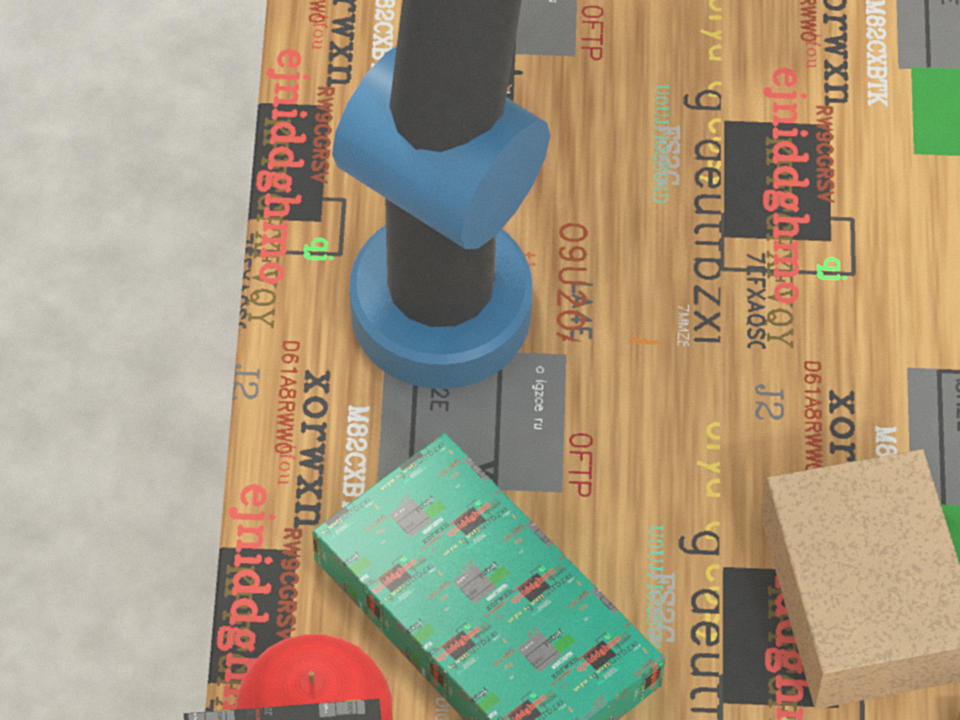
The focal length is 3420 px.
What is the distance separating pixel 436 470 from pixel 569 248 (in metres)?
0.184

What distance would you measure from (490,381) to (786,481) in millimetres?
186

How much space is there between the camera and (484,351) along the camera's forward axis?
1.886m

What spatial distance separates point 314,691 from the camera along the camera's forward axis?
173.4cm

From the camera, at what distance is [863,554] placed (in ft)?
5.939

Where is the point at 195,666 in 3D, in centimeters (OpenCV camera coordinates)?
(-23.5, 25.3, 281.8)

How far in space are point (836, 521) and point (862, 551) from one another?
0.072 ft

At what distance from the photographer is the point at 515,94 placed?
6.605ft

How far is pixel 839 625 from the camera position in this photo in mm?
1789

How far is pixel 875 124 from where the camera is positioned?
200.5 centimetres

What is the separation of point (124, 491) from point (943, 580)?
122.6 centimetres

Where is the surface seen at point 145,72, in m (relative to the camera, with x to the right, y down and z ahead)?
(-0.305, -0.262, 3.119)

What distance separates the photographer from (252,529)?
1.865 m

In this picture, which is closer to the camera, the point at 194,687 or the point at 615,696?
the point at 615,696

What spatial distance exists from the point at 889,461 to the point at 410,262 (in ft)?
0.916

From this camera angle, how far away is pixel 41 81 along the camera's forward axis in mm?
3113

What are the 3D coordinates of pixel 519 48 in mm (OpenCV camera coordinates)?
(23, -185, 2030)

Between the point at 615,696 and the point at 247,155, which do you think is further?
the point at 247,155

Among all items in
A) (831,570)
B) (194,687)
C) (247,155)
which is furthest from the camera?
(247,155)

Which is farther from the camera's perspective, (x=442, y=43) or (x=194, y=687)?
(x=194, y=687)

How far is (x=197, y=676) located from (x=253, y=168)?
0.913m

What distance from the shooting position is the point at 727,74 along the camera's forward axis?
2.022 m

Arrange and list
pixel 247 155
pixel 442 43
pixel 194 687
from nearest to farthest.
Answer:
pixel 442 43 → pixel 194 687 → pixel 247 155
